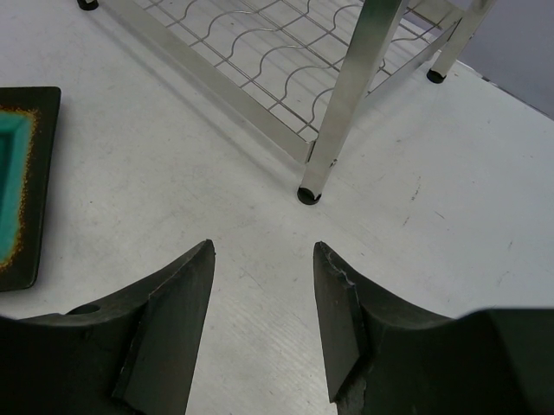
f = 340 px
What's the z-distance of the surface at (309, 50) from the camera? Its depth is about 43.3 cm.
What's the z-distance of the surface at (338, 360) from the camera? Its depth is about 9.4 cm.
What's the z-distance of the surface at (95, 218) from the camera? Its depth is about 30.3 cm.
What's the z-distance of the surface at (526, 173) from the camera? Its depth is about 38.8 cm.
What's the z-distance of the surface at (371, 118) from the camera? Its depth is about 39.7 cm.
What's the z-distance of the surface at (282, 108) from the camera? Its depth is about 38.6 cm.
